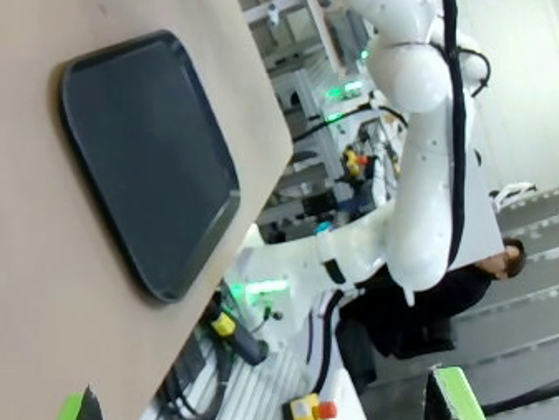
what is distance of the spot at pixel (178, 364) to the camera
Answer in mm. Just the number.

846

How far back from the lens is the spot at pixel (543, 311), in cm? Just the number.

425.2

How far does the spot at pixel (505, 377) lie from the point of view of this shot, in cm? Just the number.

389.7

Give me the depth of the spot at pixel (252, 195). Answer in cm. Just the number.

93.3

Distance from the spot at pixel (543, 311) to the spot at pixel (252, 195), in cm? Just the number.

397.9

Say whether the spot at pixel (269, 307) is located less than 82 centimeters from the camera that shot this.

No

